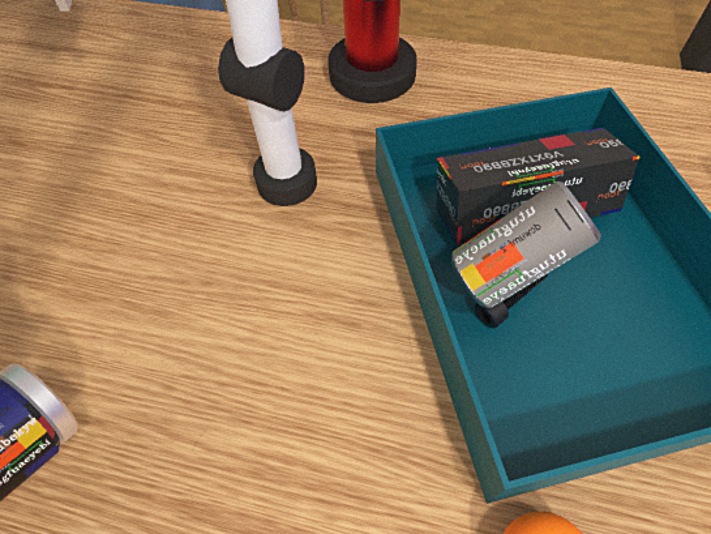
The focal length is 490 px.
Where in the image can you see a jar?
(9,435)

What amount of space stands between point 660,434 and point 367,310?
301 millimetres

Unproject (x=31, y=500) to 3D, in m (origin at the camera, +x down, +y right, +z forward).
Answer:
(0.205, -0.284, 0.440)

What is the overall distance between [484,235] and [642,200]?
260 mm

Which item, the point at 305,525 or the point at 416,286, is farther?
the point at 416,286

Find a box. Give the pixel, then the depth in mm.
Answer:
[527,171], 512 mm

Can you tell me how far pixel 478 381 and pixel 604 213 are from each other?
0.256m

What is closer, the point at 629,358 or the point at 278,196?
the point at 629,358

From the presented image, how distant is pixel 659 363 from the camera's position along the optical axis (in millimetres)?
480

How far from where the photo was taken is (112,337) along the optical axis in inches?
20.60

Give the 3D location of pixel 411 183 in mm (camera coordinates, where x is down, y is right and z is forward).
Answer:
(-106, 71, 621)

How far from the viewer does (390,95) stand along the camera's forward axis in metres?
0.701

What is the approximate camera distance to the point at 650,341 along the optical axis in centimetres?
49.3

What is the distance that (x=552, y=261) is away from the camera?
429 millimetres

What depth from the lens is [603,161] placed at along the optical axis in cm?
51.4

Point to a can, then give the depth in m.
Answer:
(525, 246), 0.426 m

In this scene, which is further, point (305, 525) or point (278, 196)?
point (278, 196)

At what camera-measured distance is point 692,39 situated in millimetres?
1817

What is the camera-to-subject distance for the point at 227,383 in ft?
1.610

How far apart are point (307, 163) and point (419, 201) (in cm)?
14.5
